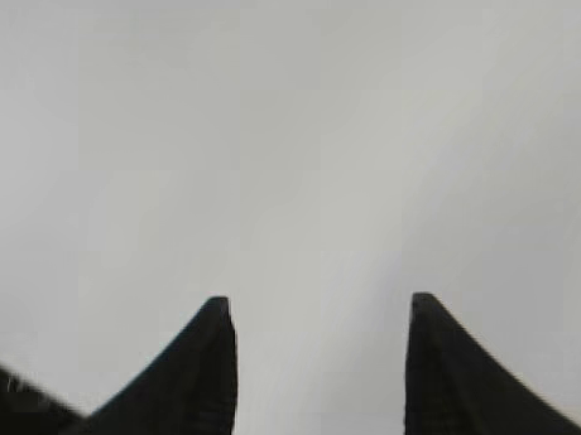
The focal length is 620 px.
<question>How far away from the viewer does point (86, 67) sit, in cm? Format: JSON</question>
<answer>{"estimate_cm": 30.3}</answer>
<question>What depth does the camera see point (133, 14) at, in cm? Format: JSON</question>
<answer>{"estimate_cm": 30.6}</answer>
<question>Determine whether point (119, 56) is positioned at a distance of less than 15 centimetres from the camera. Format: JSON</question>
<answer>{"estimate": false}</answer>
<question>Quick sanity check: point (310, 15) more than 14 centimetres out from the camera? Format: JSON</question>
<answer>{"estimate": true}</answer>
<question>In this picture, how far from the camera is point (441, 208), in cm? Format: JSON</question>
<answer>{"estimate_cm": 30.5}</answer>
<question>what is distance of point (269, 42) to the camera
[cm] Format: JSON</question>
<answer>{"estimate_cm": 30.8}</answer>
